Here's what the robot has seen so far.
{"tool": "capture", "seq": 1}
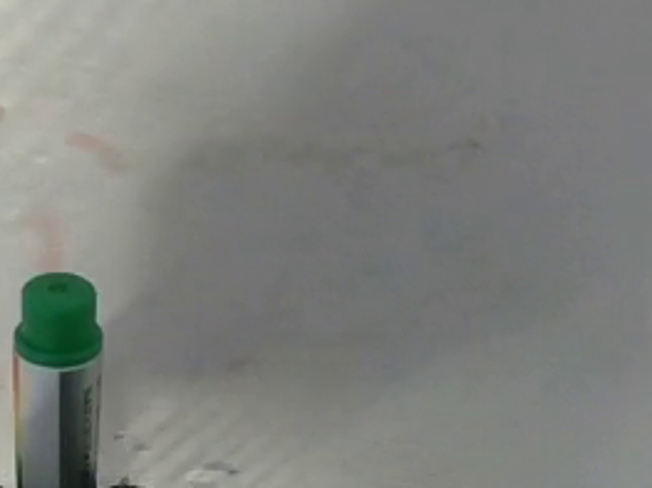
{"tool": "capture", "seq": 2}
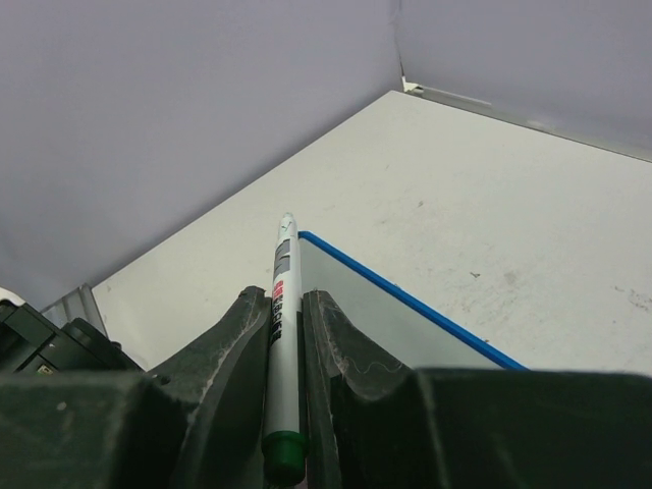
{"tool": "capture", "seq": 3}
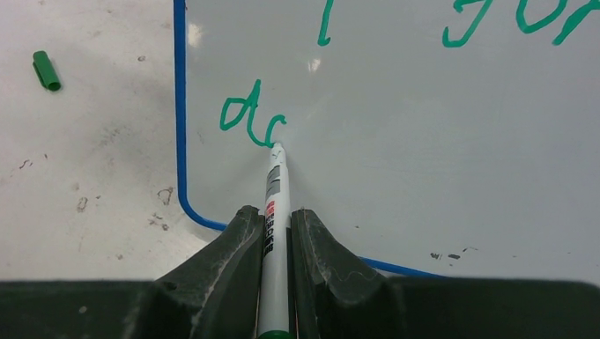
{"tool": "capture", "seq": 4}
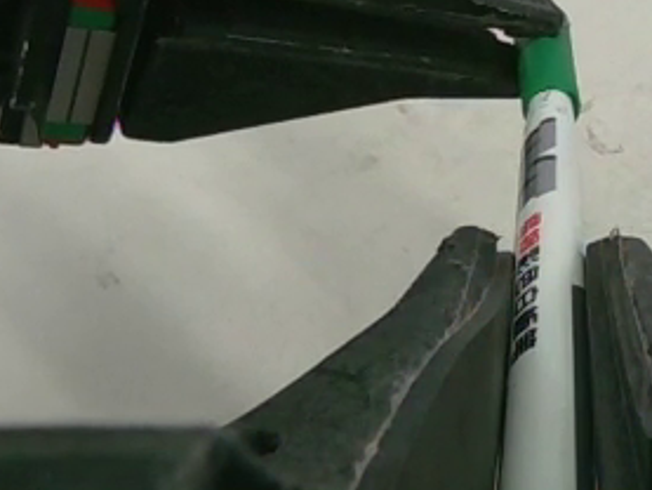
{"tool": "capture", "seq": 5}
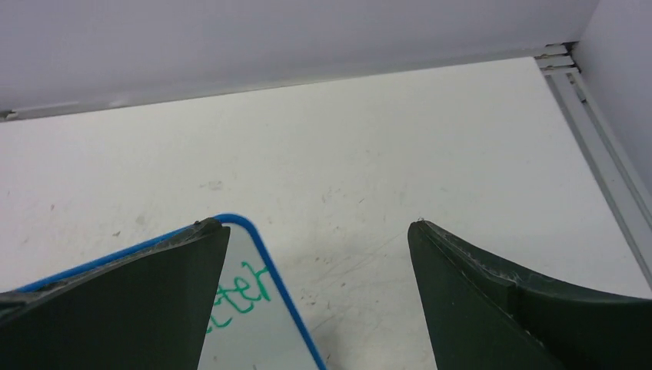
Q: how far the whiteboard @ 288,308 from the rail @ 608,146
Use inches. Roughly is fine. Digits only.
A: 18
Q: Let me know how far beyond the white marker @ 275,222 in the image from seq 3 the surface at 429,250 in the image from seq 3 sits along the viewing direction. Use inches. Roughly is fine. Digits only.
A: 3
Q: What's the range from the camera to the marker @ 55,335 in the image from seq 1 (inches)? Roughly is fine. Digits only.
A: 5
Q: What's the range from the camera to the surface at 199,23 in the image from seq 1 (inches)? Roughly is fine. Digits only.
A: 6
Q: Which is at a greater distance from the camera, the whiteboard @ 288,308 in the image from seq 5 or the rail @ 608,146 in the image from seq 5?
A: rail
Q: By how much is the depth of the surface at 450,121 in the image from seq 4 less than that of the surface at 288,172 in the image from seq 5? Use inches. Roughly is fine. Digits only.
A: 3
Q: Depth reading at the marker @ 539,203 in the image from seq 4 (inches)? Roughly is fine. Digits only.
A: 6
